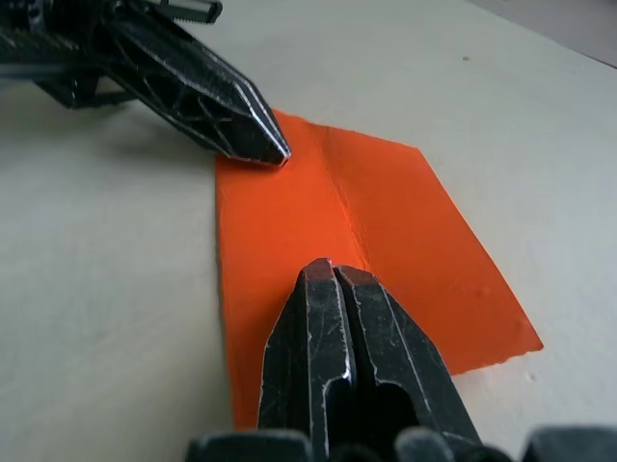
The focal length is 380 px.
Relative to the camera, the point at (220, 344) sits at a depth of 0.09 m.
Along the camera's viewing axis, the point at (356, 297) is 0.07 m out.
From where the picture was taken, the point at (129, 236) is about 0.10 m away.
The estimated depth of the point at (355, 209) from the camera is 0.13 m.
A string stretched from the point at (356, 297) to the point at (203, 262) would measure 0.05 m.
